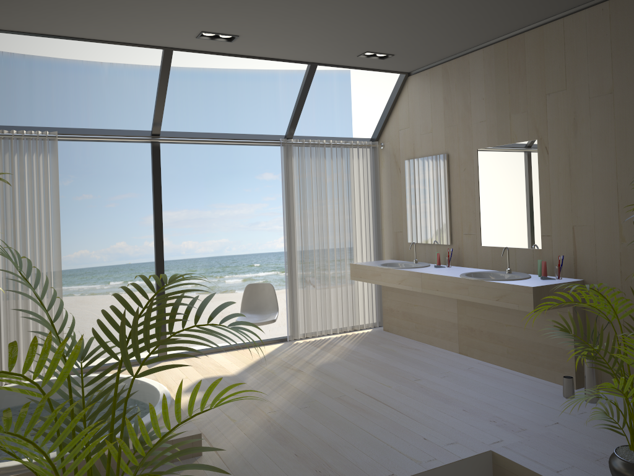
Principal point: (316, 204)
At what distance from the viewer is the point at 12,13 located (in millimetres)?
3708

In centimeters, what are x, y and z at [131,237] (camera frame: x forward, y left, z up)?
(1484, 502, -88)

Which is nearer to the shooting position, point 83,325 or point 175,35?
point 175,35

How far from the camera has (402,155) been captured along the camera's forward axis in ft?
19.3

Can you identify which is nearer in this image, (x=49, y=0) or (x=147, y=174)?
(x=49, y=0)

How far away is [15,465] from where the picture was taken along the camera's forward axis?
8.81 feet

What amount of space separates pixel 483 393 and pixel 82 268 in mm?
12690

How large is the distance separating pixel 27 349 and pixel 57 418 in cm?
349

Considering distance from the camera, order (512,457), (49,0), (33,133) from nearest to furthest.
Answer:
(512,457)
(49,0)
(33,133)

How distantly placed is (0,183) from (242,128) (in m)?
11.5

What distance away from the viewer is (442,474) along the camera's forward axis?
9.32ft

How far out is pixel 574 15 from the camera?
401cm

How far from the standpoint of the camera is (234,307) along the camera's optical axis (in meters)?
15.7

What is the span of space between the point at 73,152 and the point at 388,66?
11297 mm

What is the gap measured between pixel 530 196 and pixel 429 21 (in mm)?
1597

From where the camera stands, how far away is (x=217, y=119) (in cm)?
1568

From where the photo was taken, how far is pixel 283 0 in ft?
12.0

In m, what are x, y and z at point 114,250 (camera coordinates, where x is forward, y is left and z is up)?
(14.65, 5.42, -1.22)

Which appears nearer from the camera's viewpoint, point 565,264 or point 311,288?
point 565,264

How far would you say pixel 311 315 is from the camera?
5772 millimetres

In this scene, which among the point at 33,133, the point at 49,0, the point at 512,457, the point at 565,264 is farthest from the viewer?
the point at 33,133

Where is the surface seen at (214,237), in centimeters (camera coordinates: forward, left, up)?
(1559, 291, -91)

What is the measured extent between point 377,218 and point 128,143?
10.6 m
